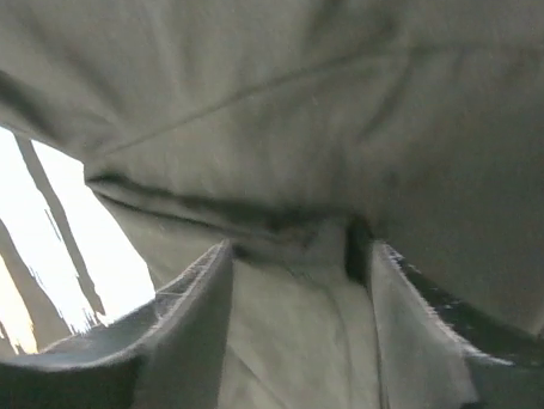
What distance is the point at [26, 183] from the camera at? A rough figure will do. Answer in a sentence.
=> Looking through the camera, the point at [26, 183] is about 233mm away.
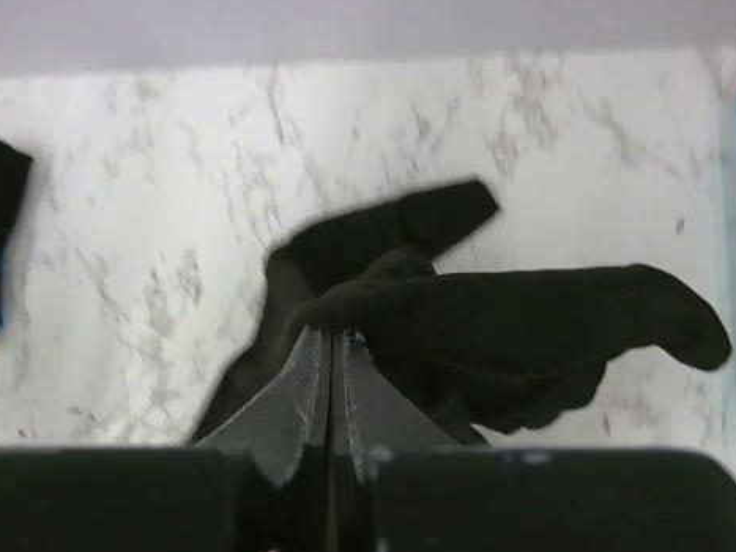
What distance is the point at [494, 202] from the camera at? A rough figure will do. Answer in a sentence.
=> Looking through the camera, the point at [494, 202] is about 549mm away.
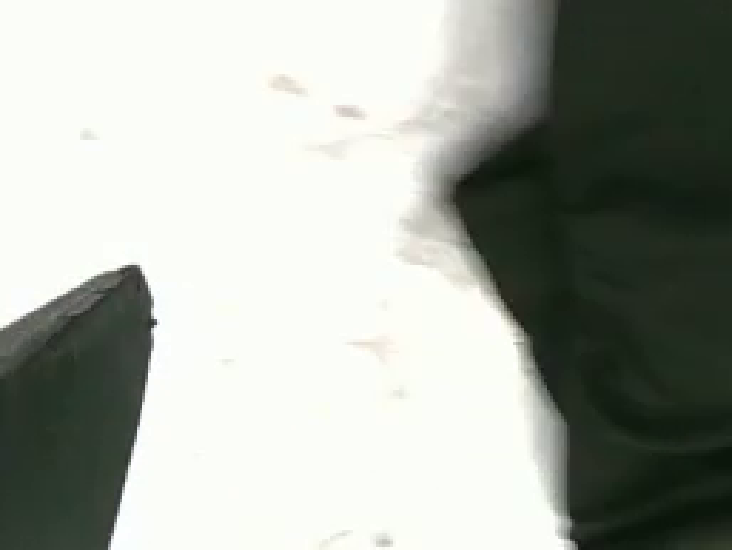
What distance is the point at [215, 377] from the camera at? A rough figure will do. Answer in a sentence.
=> Looking through the camera, the point at [215, 377] is about 369mm away.
